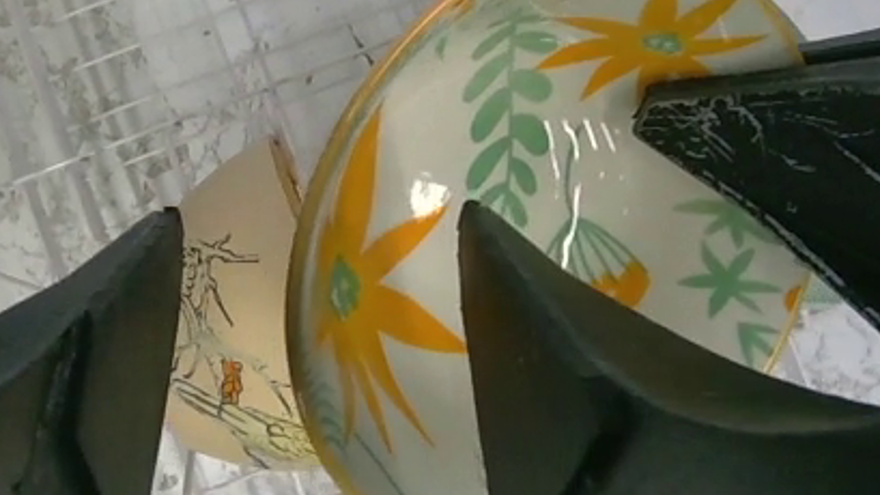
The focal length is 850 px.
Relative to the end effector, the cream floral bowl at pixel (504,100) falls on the right.
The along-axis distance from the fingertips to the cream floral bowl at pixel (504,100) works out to 45 mm.
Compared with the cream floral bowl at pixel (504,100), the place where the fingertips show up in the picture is lower.
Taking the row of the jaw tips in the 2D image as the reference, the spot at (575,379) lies below it.
